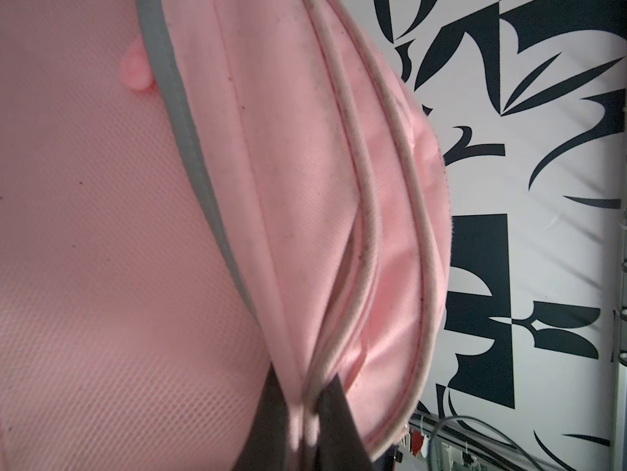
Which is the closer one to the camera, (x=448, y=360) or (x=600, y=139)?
(x=600, y=139)

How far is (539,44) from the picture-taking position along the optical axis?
1.352 feet

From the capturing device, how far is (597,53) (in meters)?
0.385

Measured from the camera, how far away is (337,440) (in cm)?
6.2

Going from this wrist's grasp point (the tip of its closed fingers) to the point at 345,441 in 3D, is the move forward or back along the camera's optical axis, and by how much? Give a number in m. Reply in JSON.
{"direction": "back", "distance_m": 0.033}

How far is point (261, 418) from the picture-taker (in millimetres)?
67

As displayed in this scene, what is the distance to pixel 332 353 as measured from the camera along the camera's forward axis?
0.288 feet

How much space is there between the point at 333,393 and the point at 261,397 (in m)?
0.020

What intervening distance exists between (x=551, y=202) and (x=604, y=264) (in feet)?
0.392

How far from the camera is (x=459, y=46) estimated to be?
46.3 centimetres

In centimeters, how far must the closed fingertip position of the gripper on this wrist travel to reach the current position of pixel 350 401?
2.9

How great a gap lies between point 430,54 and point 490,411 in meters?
0.745

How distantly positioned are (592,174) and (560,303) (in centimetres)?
21.9

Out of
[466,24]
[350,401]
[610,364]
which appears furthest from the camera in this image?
[610,364]

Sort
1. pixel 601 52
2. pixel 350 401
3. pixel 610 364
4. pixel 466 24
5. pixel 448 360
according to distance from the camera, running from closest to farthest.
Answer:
1. pixel 350 401
2. pixel 601 52
3. pixel 466 24
4. pixel 610 364
5. pixel 448 360

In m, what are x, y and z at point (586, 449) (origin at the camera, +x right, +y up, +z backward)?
(0.536, -0.396, -0.567)

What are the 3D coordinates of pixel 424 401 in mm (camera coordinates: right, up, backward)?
(302, -422, -754)

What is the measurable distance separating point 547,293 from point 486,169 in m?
0.242

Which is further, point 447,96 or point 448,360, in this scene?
point 448,360

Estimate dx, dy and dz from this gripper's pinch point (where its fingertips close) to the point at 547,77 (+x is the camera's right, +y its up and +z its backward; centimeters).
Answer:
(36.7, 27.7, -32.4)

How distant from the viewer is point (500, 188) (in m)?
0.499

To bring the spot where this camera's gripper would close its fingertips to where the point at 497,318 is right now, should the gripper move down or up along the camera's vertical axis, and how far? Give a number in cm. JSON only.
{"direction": "down", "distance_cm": 11.2}

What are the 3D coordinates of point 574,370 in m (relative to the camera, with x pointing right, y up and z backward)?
(0.488, -0.236, -0.531)

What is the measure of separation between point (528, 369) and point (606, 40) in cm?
54.9

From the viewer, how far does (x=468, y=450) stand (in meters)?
0.688

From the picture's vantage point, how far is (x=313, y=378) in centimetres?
8.3
